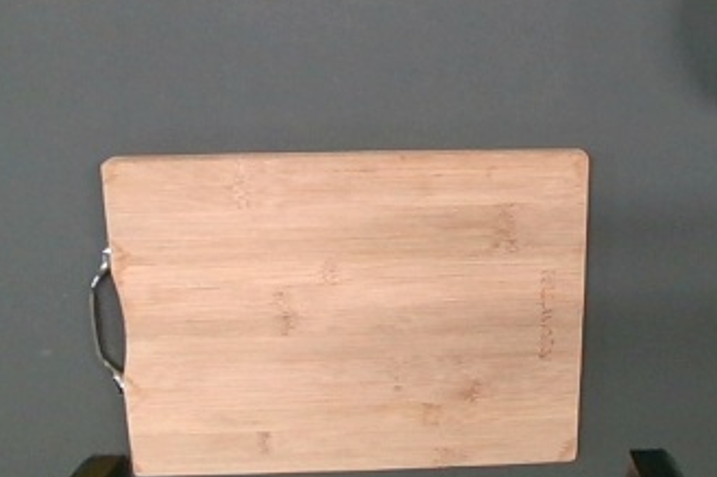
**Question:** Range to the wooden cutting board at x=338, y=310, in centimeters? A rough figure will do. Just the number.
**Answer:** 60

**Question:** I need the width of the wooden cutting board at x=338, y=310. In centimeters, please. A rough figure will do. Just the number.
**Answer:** 32

